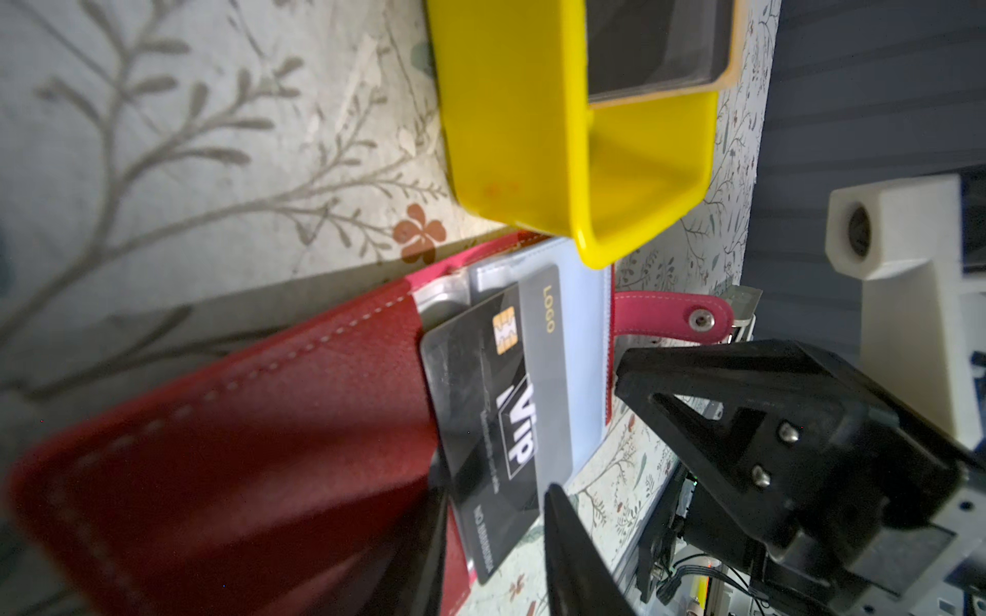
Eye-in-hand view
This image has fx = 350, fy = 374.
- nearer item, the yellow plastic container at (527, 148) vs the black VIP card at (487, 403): yellow plastic container
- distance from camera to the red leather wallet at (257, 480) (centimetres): 5.8
